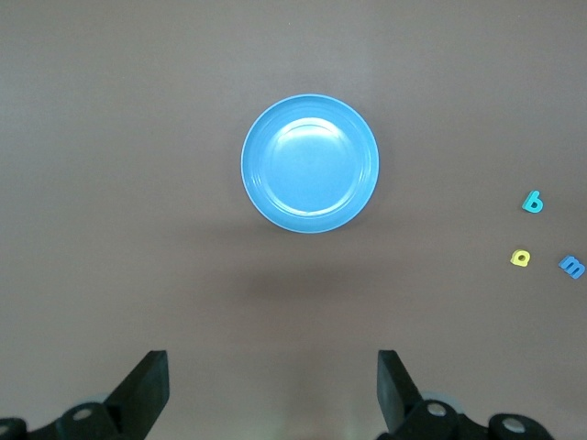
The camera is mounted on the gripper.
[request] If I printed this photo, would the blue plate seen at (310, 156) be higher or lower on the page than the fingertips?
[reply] In the photo, the blue plate seen at (310, 156) appears higher than the fingertips.
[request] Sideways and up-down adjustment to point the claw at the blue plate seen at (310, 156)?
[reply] Approximately 0.030 meters right and 0.130 meters up.
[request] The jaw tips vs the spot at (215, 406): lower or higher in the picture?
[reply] The jaw tips are higher in the picture.
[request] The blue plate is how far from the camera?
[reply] The blue plate sits about 0.525 meters away.
